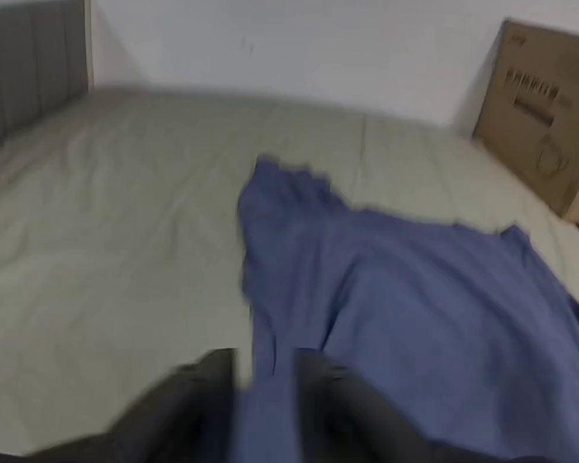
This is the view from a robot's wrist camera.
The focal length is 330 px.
Prompt: Find the depth of the spot at (75,311).
Response: 316 mm

Prompt: The spot at (344,267) — depth?
Response: 434 mm

Prompt: How far into the scene is the spot at (150,92), counting from the camera?
Response: 1002 mm

Prompt: Say which is nearer to the lens: the spot at (217,231) or the spot at (137,274).
Response: the spot at (137,274)

Prompt: The spot at (387,313) is how far from the camera?
Response: 390 mm

Prompt: What's the depth of the spot at (462,294) in this frame?
Response: 437 mm

Prompt: How far are the spot at (150,92) and the spot at (462,294) from each other?
Response: 1074 mm

Prompt: The spot at (217,231) to the spot at (137,274), how far?
Response: 134 mm

